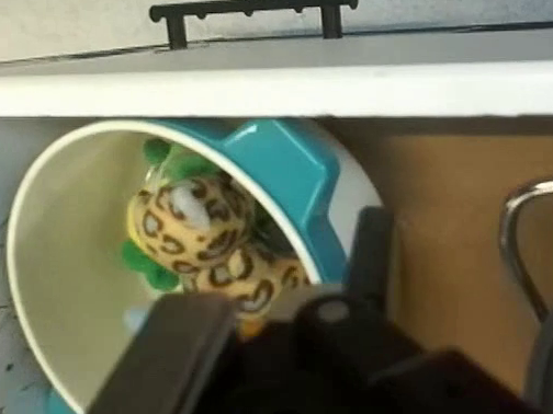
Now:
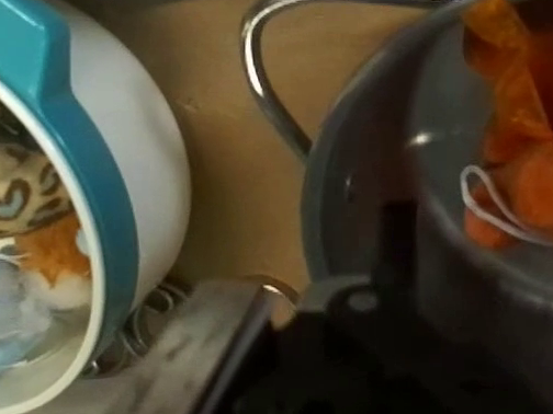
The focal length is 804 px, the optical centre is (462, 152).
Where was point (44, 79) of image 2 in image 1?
[314, 209]
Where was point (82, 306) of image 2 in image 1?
hidden
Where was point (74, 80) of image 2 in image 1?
[331, 206]
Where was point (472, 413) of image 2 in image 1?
on the gripper
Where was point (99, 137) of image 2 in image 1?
[344, 257]
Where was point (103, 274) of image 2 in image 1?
hidden
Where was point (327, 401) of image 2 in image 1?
on the gripper
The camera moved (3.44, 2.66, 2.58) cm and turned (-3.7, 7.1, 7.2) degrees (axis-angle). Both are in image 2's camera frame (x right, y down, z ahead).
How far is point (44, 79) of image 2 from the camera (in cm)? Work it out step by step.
Match in image 1: (314, 209)
Lens distortion: small
Without the rotation = (314, 209) rotated by (3.7, -7.1, -7.2) degrees = (214, 183)
Parallax in x = 214 - 44 = 170 px
Pixels from centre = 214 - 462 = -248 px
Depth = (focal length × move right - pixels from centre × move ahead) / parallax = (804 × 3.44 - (-248) × 2.58) / 170 = (2765.76 - (-639.84)) / 170 = 3405.6 / 170 = 20.0 cm
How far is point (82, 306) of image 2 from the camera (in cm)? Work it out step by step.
Match in image 1: hidden, so can't triangulate
Estimated depth ≈ 24.7 cm
